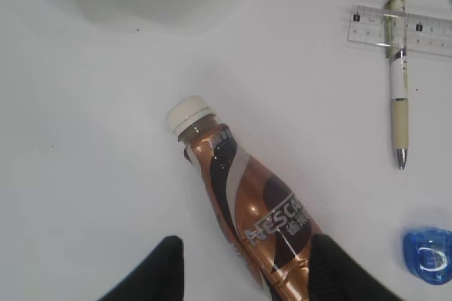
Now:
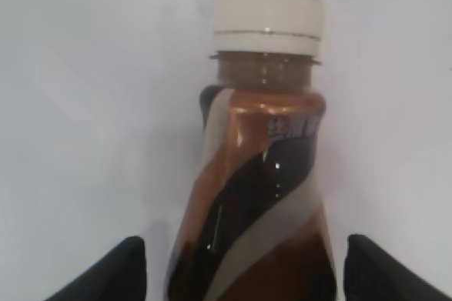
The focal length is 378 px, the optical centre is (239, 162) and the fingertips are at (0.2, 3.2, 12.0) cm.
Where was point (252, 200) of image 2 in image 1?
[222, 171]
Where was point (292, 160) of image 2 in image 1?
[226, 150]
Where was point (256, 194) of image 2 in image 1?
[222, 168]
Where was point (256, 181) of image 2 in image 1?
[218, 165]
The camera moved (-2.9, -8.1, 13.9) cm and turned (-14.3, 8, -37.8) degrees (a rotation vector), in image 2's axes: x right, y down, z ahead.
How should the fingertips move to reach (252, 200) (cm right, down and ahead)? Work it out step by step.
In image 1: (222, 171)
Lens distortion: small
With the camera's turn undone = (222, 171) rotated by (14.3, -8, 37.8) degrees = (200, 51)
Parallax in y = 51 - 200 = -149 px
Pixels from centre = 51 - 162 = -111 px
Depth = (focal length * move down - pixels from centre * move ahead) / parallax = (378 * (-8.1) - (-111) * 13.9) / (-149) = (-3061.8 - (-1542.9)) / (-149) = -1518.9 / (-149) = 10.2 cm
Right of the camera = (x - centre x) * depth / focal length = (252 - 239) * 10.2 / 378 = 0.4 cm
Down from the camera = (y - centre y) * depth / focal length = (200 - 162) * 10.2 / 378 = 1.0 cm
Offset = (right, down, depth) - fingertips = (0.4, 1.0, 10.2) - (0.2, 3.2, 12.0) = (0.2, -2.2, -1.8) cm
Would closing now pinch that exact spot? no
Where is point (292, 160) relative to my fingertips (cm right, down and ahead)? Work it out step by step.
In image 1: (226, 150)
Lens distortion: small
With the camera's turn undone = (226, 150) rotated by (14.3, -8, 37.8) degrees = (217, 36)
Parallax in y = 36 - 160 = -124 px
Pixels from centre = 36 - 162 = -126 px
Depth = (focal length * move down - pixels from centre * move ahead) / parallax = (378 * (-8.1) - (-126) * 13.9) / (-124) = (-3061.8 - (-1751.4)) / (-124) = -1310.4 / (-124) = 10.6 cm
Right of the camera = (x - centre x) * depth / focal length = (292 - 239) * 10.6 / 378 = 1.5 cm
Down from the camera = (y - centre y) * depth / focal length = (160 - 162) * 10.6 / 378 = -0.1 cm
Offset = (right, down, depth) - fingertips = (1.5, -0.1, 10.6) - (0.2, 3.2, 12.0) = (1.3, -3.3, -1.4) cm
Would closing now pinch that exact spot? no
